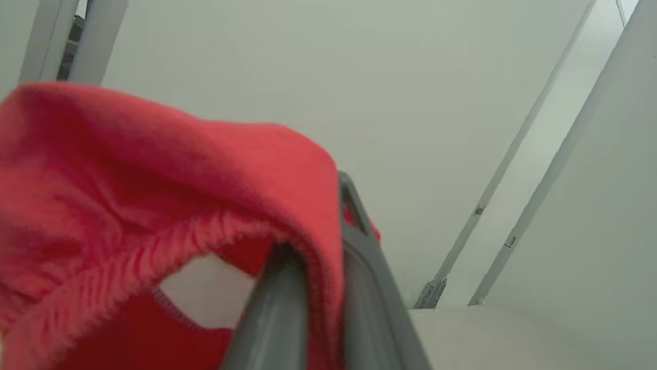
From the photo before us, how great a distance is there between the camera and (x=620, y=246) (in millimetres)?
818

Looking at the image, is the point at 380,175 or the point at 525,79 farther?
the point at 525,79

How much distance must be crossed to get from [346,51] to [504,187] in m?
0.75

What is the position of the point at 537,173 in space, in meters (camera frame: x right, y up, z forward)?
(0.610, 0.033, 0.995)

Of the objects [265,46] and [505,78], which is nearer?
[265,46]

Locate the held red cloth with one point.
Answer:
[127, 194]

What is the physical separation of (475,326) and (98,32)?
0.76m

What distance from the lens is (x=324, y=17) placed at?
517 millimetres

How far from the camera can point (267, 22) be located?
1.554ft

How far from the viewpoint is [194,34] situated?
0.43 meters

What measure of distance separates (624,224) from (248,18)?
0.96 metres

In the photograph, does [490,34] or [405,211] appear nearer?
[490,34]

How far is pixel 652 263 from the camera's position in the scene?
0.76 m

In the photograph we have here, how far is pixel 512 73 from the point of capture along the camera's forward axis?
34.23 inches

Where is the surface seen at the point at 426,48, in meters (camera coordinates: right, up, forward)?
(0.192, 0.270, 0.663)

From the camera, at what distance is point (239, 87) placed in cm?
49.7

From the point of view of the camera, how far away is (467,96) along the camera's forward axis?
2.652ft

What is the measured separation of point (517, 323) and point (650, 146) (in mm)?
527
